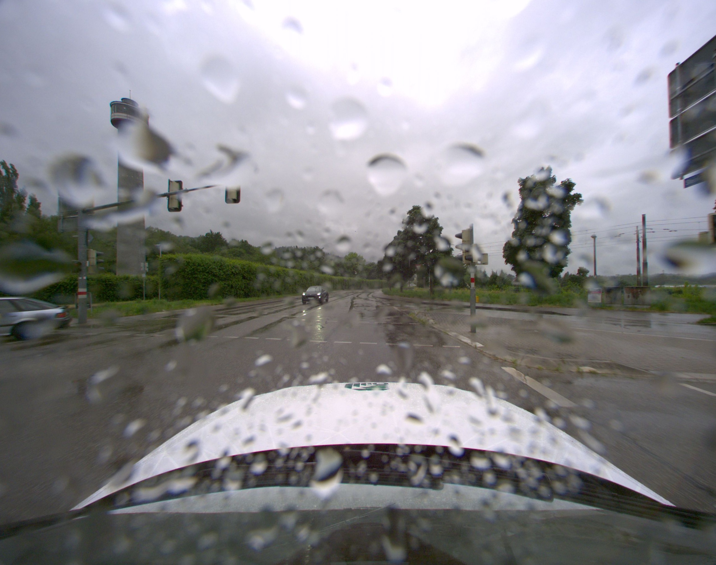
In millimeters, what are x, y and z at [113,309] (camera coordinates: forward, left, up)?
(16261, 15129, -1693)

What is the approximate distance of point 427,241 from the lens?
25704 millimetres

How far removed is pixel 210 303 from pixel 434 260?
1971 cm

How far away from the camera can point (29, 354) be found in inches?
330

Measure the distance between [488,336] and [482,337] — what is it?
297 mm

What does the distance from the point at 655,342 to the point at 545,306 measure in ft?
34.9

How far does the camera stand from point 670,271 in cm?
561

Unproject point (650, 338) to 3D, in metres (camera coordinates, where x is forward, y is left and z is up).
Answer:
(7.39, -7.94, -1.57)

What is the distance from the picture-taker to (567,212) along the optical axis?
18.1m

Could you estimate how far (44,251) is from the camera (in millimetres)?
66812

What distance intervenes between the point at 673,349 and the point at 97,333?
55.1 ft

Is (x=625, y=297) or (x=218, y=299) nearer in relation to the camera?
(x=625, y=297)

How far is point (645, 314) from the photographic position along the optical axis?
43.9 ft

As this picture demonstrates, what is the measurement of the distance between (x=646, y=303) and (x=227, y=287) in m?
31.1

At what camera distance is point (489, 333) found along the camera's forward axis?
321 inches

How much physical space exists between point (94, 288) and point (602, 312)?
37.3 meters

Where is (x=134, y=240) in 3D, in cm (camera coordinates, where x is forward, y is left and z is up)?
(5918, 5058, 881)

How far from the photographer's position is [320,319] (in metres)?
11.8

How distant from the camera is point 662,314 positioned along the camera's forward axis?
13373mm

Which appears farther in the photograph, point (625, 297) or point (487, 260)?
point (625, 297)

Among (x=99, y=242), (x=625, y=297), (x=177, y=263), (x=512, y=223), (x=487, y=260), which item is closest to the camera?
(x=487, y=260)

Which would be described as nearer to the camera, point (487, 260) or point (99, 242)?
point (487, 260)

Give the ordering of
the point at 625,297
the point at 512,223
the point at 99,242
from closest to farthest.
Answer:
1. the point at 625,297
2. the point at 512,223
3. the point at 99,242
